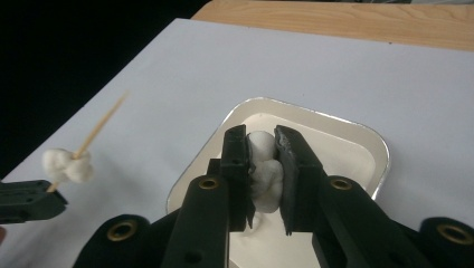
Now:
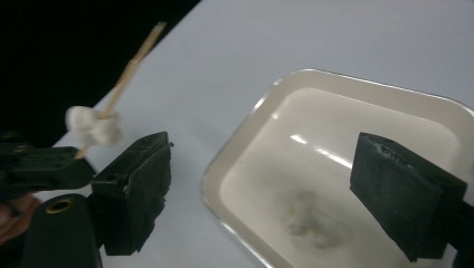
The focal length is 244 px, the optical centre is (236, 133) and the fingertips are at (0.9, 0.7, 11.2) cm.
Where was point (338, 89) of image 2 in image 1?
[284, 115]
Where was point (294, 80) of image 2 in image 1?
[248, 107]
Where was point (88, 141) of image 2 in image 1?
[62, 179]
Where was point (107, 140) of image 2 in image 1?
[80, 178]
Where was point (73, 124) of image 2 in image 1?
[48, 165]
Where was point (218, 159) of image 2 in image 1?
[181, 179]
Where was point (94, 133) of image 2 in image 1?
[67, 172]
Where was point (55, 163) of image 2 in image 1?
[26, 197]
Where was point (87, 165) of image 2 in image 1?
[59, 198]
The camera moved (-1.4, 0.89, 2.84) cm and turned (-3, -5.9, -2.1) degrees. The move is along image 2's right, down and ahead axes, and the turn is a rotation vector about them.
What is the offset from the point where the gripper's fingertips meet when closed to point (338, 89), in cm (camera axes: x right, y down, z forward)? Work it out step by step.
Match in image 1: (284, 115)
Lens distortion: small
Without the rotation = (284, 115) rotated by (3, 5.9, 2.1) degrees = (312, 104)
Shift in x = 312 - 338 = -26 px
Pixels from centre = 312 - 236 = 76 px
Depth = (focal length · move right - pixels from centre · move ahead) / shift = (244 · (-1.4) - 76 · 2.84) / (-26) = (-341.6 - 215.84) / (-26) = -557.44 / (-26) = 21.4 cm
Right of the camera = (x - centre x) · depth / focal length = (338 - 236) · 21.4 / 244 = 8.9 cm
Down from the camera = (y - centre y) · depth / focal length = (89 - 133) · 21.4 / 244 = -3.9 cm
Offset = (right, down, depth) - fingertips = (8.9, -3.9, 21.4) - (0.9, 0.7, 11.2) = (8.0, -4.6, 10.2) cm
Between the fingers? no
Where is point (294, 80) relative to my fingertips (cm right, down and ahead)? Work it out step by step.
Match in image 1: (248, 107)
Lens distortion: small
Without the rotation = (248, 107) rotated by (3, 5.9, 2.1) degrees = (275, 95)
Shift in x = 275 - 294 = -19 px
Pixels from centre = 275 - 236 = 39 px
Depth = (focal length · move right - pixels from centre · move ahead) / shift = (244 · (-1.4) - 39 · 2.84) / (-19) = (-341.6 - 110.76) / (-19) = -452.36 / (-19) = 23.8 cm
Right of the camera = (x - centre x) · depth / focal length = (294 - 236) · 23.8 / 244 = 5.7 cm
Down from the camera = (y - centre y) · depth / focal length = (80 - 133) · 23.8 / 244 = -5.2 cm
Offset = (right, down, depth) - fingertips = (5.7, -5.2, 23.8) - (0.9, 0.7, 11.2) = (4.8, -5.9, 12.6) cm
Between the fingers? no
